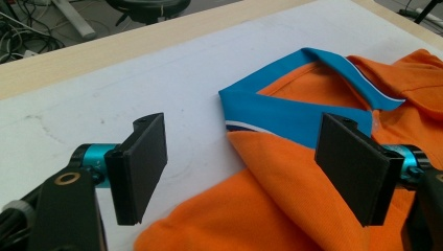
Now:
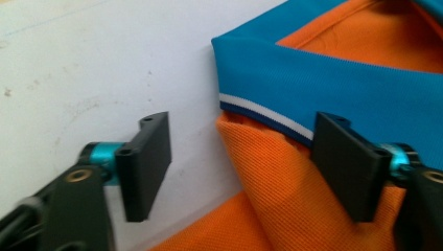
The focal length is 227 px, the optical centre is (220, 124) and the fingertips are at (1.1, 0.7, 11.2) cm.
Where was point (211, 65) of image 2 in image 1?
[219, 105]
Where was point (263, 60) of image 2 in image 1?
[250, 102]
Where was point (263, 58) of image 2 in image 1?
[250, 101]
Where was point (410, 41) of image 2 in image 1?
[336, 91]
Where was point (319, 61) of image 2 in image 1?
[281, 103]
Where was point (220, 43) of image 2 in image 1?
[224, 93]
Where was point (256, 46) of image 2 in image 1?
[245, 95]
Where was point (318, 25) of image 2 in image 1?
[280, 82]
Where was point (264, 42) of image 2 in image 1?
[249, 92]
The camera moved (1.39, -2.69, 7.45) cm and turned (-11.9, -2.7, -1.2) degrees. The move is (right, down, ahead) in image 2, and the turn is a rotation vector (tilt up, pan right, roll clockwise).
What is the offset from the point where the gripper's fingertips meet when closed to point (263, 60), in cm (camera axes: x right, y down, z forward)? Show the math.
Match in image 1: (250, 102)
Lens distortion: small
With the camera's turn undone = (250, 102) rotated by (11.9, 2.7, 1.2) degrees = (264, 53)
Disparity in y = 53 − 60 = -7 px, too small to triangulate
Estimated depth ≈ 11.4 cm
Right of the camera = (x − centre x) × depth ÷ focal length = (263 − 220) × 11.4 ÷ 227 = 2.2 cm
Down from the camera = (y − centre y) × depth ÷ focal length = (60 − 124) × 11.4 ÷ 227 = -3.2 cm
Offset = (right, down, depth) − fingertips = (2.2, -3.2, 11.4) − (1.1, 0.7, 11.2) = (1.1, -3.9, 0.2) cm
Between the fingers? no
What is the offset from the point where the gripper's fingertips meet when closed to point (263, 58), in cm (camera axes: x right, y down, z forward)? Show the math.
Match in image 1: (250, 101)
Lens distortion: small
With the camera's turn undone = (250, 101) rotated by (11.9, 2.7, 1.2) degrees = (264, 52)
Disparity in y = 52 − 58 = -6 px, too small to triangulate
Estimated depth ≈ 11.4 cm
Right of the camera = (x − centre x) × depth ÷ focal length = (263 − 220) × 11.4 ÷ 227 = 2.2 cm
Down from the camera = (y − centre y) × depth ÷ focal length = (58 − 124) × 11.4 ÷ 227 = -3.3 cm
Offset = (right, down, depth) − fingertips = (2.2, -3.3, 11.4) − (1.1, 0.7, 11.2) = (1.1, -4.0, 0.2) cm
Between the fingers? no
